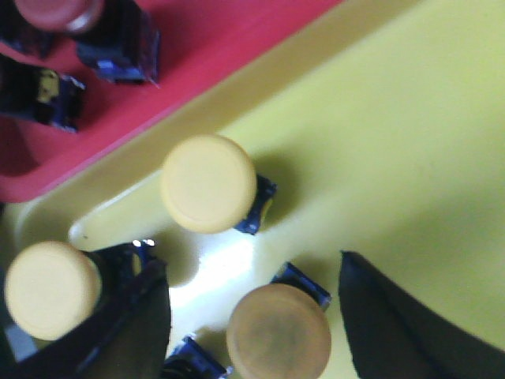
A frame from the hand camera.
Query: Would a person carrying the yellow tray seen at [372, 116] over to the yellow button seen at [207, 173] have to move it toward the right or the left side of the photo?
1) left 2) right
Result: 1)
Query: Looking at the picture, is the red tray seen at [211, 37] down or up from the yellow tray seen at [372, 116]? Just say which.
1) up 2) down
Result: 1)
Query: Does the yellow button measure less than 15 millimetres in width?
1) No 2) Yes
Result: 1)
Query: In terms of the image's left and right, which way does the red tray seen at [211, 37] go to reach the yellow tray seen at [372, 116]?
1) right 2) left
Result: 1)
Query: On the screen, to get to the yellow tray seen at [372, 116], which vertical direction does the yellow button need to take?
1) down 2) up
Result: 2)
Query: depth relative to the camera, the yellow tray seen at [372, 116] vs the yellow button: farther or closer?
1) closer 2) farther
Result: 2)
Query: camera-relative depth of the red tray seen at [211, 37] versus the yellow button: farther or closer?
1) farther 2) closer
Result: 1)
